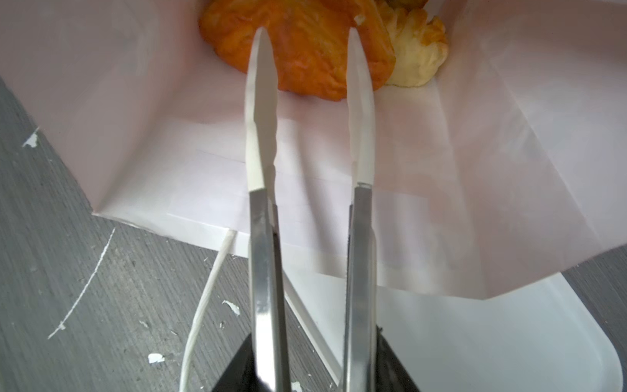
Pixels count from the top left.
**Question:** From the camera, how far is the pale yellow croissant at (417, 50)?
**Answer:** approximately 8.1 inches

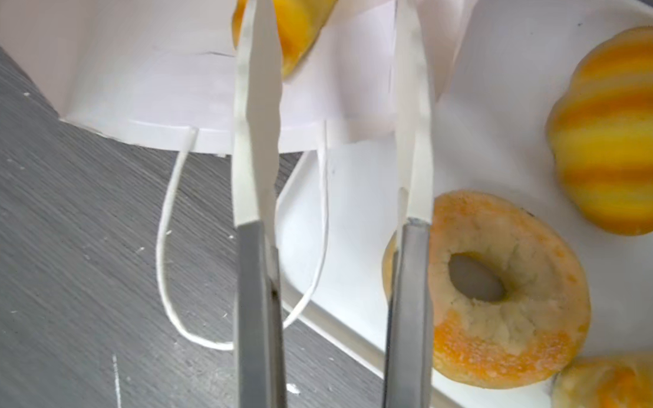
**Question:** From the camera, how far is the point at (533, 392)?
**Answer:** approximately 7.8 inches

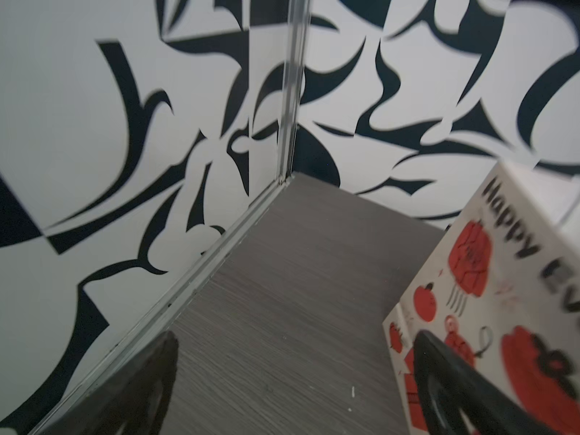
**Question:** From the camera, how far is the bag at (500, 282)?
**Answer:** approximately 7.2 inches

